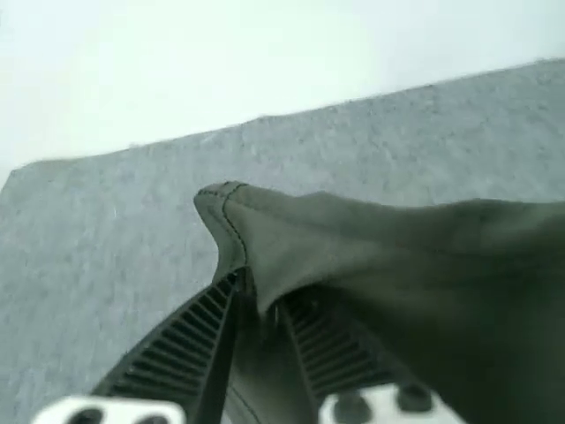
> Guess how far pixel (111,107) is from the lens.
499 mm
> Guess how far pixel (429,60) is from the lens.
452 mm
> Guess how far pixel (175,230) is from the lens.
416 mm
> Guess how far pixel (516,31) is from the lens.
427 mm
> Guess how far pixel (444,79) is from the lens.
459 mm
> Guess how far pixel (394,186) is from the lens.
381 mm
